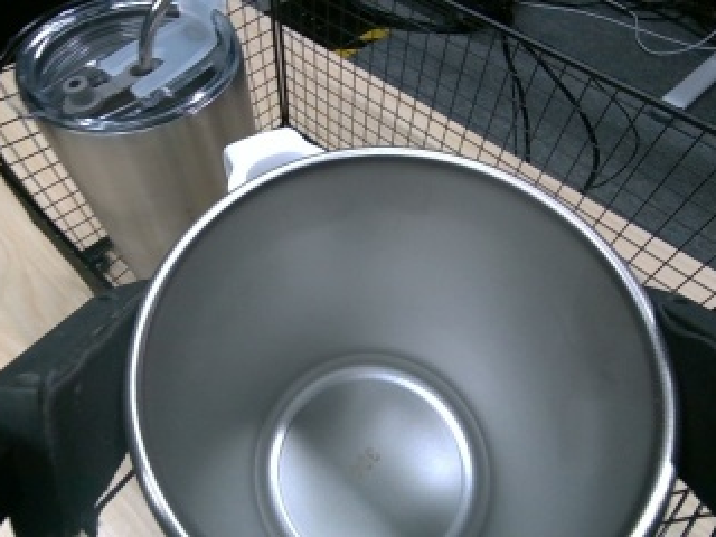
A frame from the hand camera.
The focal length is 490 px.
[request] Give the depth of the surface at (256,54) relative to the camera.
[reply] 48.0 cm
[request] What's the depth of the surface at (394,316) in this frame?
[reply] 11.0 cm
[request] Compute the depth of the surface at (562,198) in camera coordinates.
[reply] 39.7 cm
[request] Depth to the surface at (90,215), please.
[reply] 34.7 cm
